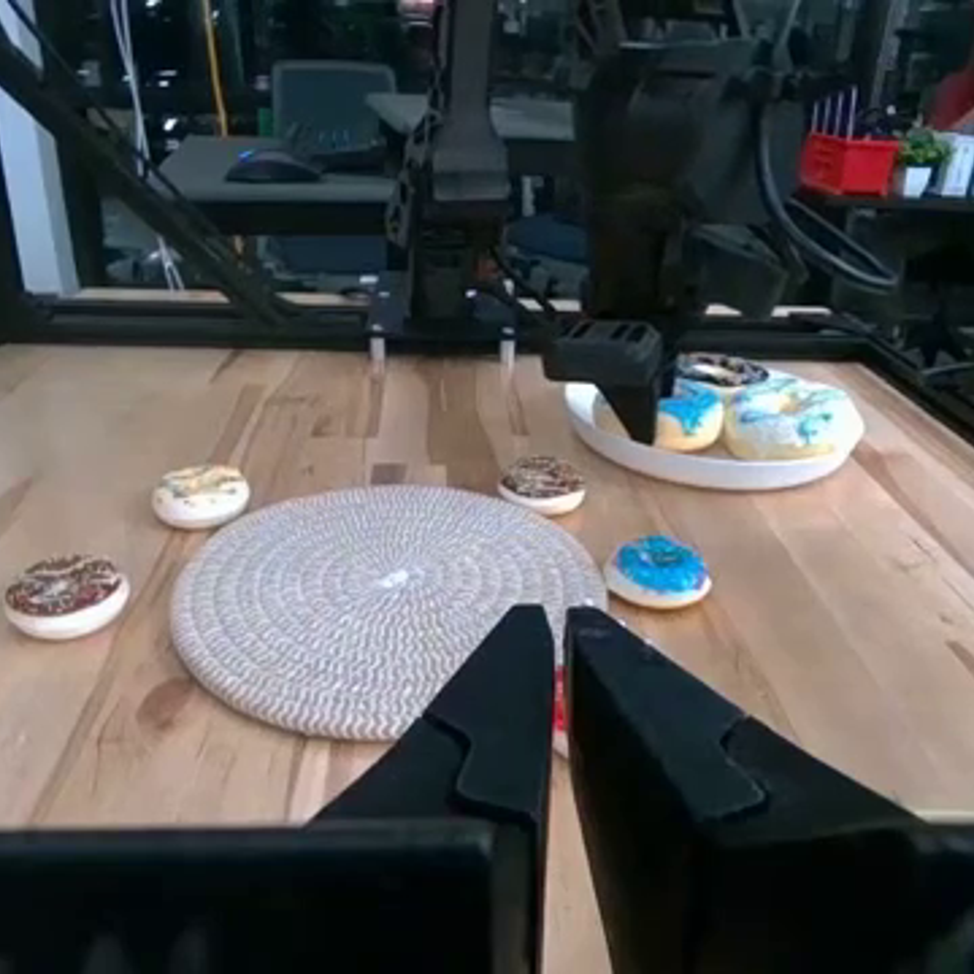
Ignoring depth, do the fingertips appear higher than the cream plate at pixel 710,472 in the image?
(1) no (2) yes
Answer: 1
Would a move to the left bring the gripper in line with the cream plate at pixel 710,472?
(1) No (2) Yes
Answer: 1
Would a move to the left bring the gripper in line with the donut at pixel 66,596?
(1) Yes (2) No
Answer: 1
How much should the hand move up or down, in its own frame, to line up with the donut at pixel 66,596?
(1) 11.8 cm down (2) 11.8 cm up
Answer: 1
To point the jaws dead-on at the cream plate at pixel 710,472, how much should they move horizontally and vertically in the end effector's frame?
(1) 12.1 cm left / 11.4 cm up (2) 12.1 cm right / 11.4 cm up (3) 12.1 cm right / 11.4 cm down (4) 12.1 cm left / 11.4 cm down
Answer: 3
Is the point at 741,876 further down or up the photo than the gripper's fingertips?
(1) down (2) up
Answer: 1
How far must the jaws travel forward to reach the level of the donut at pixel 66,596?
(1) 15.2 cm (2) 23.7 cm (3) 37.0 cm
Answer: 2
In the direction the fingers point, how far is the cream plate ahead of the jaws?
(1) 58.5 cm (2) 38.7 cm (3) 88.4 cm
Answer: 2
